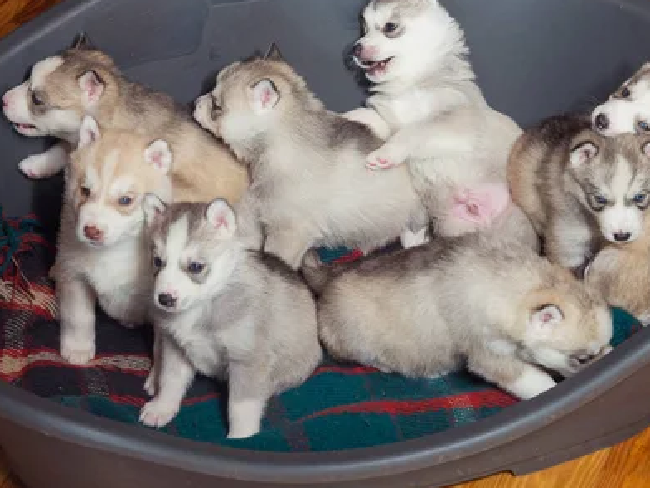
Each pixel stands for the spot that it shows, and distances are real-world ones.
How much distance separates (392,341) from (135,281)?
434mm

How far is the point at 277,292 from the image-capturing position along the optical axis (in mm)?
1996

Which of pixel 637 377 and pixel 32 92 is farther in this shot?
pixel 32 92

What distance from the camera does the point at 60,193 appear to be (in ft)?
8.02

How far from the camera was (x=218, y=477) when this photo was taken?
176 centimetres

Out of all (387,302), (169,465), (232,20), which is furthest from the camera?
(232,20)

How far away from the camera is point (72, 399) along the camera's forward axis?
1992 mm

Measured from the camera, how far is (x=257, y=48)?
2557mm

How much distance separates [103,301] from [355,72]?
769 mm

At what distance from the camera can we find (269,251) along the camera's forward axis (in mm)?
2271

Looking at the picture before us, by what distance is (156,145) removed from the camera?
2030mm

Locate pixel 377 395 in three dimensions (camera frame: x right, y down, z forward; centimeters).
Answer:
(9, 25, 212)

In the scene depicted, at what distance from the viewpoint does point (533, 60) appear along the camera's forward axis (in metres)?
2.51

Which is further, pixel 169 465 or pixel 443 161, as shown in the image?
pixel 443 161

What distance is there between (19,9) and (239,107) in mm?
1155

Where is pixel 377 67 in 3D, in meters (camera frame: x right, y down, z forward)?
(0.10, -0.34, 2.40)

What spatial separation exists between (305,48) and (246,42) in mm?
123

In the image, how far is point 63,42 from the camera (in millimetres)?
2368

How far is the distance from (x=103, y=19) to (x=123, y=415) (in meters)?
0.80

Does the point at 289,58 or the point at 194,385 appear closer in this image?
the point at 194,385

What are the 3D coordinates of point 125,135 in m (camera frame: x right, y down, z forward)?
(-0.33, -0.18, 2.05)

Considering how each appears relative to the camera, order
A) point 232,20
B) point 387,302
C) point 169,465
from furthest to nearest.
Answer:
point 232,20 > point 387,302 > point 169,465

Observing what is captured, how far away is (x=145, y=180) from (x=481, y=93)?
808 mm
